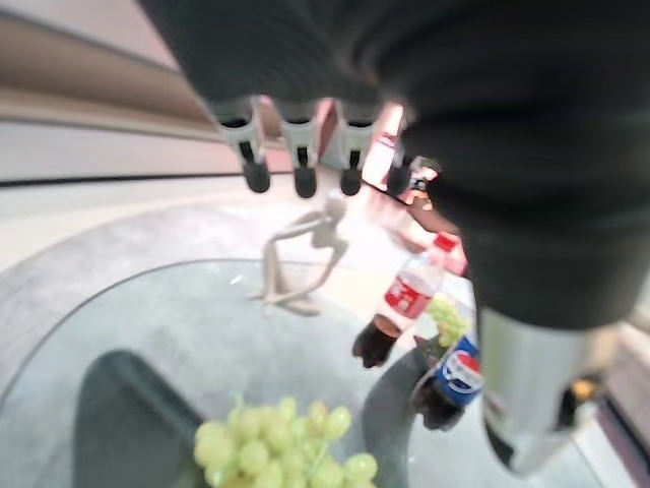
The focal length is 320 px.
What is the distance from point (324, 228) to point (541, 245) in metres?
0.41

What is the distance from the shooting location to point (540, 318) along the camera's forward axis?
6.8 centimetres

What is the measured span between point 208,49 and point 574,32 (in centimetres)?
5.3

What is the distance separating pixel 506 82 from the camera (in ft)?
0.12

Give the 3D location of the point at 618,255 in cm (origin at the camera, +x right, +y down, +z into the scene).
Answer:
(5.2, -0.2, 5.8)

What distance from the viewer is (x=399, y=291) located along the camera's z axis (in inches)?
16.04

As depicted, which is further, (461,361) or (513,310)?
(461,361)

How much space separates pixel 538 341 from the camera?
87 millimetres

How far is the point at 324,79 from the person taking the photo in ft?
0.20

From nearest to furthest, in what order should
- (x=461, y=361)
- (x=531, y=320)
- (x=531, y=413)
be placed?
(x=531, y=320) → (x=531, y=413) → (x=461, y=361)

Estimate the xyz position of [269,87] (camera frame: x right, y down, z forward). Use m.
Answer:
(-0.013, -0.036, 0.065)

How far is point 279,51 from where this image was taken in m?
0.05

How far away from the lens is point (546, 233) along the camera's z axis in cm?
4.3

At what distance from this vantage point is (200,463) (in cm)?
23.3

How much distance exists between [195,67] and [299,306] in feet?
1.41

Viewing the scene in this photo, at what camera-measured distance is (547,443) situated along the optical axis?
116mm

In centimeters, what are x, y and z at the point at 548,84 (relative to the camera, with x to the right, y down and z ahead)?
(2.5, -2.0, 3.6)

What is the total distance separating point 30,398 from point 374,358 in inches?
14.62

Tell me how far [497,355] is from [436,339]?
55.0 centimetres

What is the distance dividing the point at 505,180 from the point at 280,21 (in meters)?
0.04

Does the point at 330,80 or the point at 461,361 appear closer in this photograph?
the point at 330,80

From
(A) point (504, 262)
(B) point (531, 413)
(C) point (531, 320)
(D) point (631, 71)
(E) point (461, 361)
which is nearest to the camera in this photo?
(D) point (631, 71)

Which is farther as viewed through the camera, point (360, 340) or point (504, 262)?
point (360, 340)
